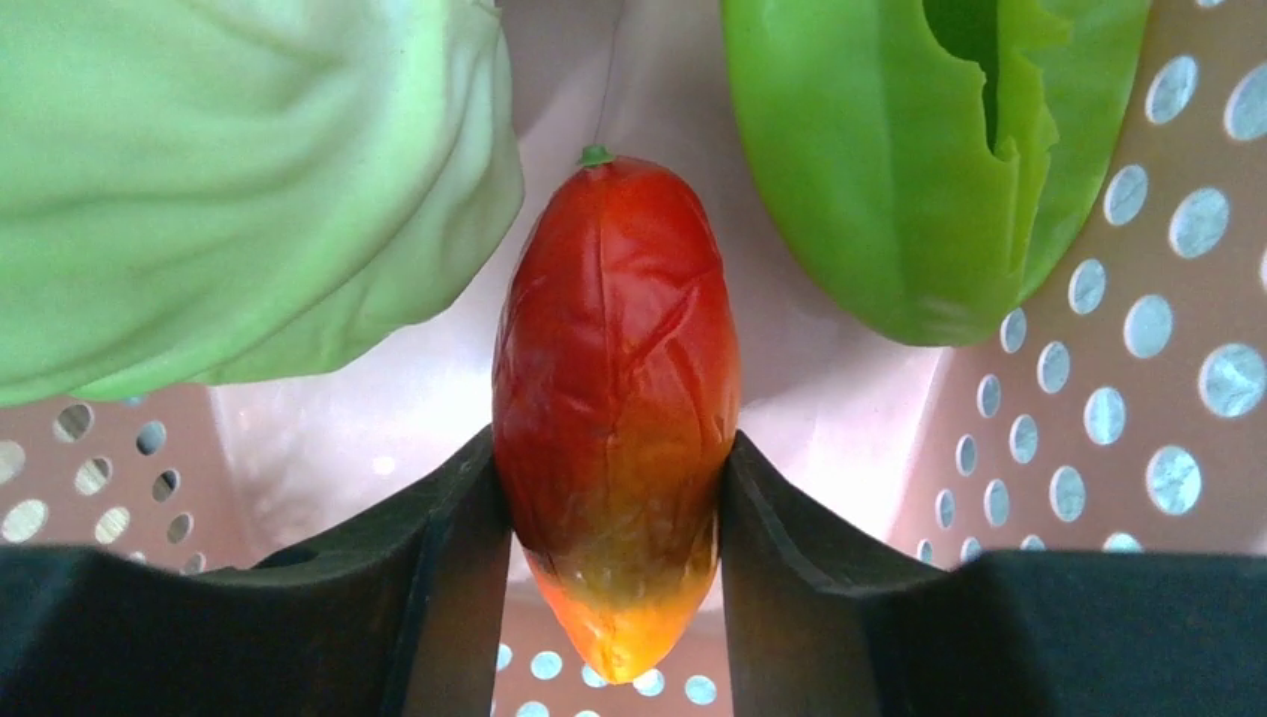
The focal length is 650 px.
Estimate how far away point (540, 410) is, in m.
0.109
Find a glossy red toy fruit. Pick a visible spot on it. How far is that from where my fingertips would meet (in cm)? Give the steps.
Where the fingertips would meet: at (620, 437), depth: about 14.9 cm
Glossy red toy fruit: at (617, 344), depth: about 10.3 cm
Forward = object depth - fingertip depth = 10.3 - 14.9 = -4.6 cm
Right of the fingertips: about 0.1 cm
Down from the fingertips: about -2.0 cm
Straight-line distance = sqrt(forward^2 + right^2 + down^2) = sqrt((-4.6)^2 + 0.1^2 + (-2.0)^2) = 5.0 cm
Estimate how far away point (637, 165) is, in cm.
11.6
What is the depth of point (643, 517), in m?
0.113
